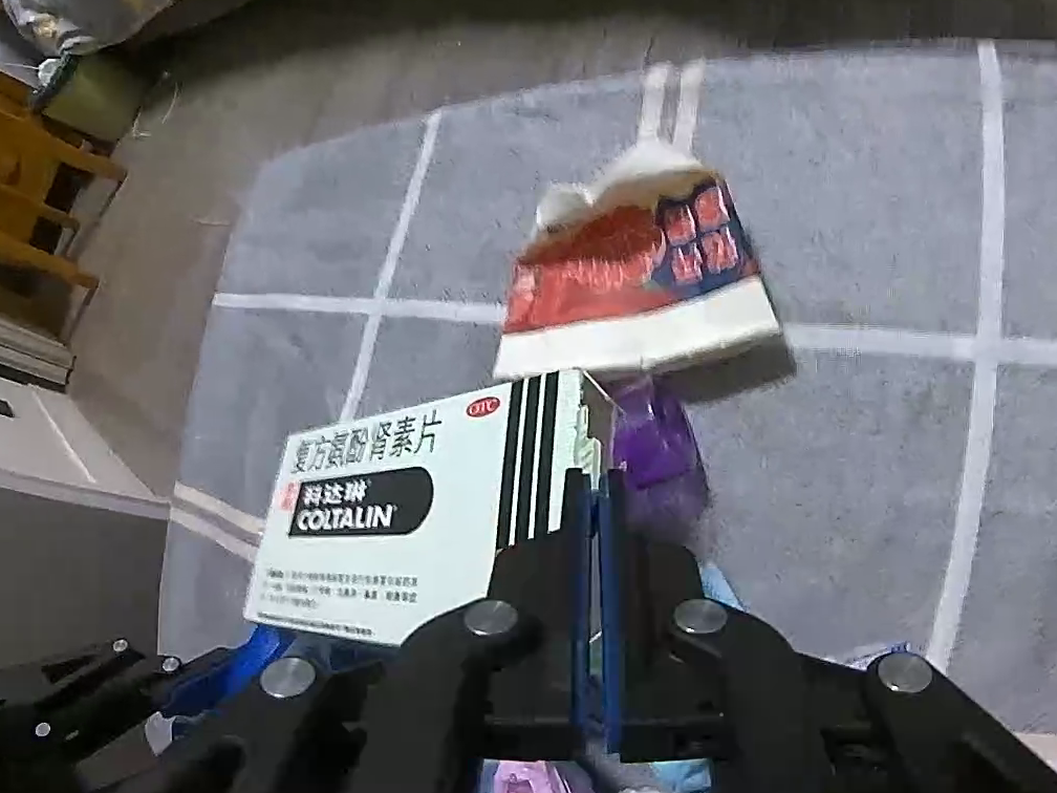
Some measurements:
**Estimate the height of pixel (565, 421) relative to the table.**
0.065 m

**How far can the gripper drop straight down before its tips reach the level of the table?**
0.076 m

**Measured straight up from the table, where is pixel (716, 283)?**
0.016 m

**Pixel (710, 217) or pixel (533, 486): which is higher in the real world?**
Pixel (533, 486)

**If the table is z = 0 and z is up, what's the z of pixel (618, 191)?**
0.029 m

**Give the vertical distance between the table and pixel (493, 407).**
0.062 m

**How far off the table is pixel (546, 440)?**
0.065 m

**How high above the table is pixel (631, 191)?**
0.027 m

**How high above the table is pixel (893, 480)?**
0.000 m

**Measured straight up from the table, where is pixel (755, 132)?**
0.000 m

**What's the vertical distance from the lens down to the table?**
0.198 m

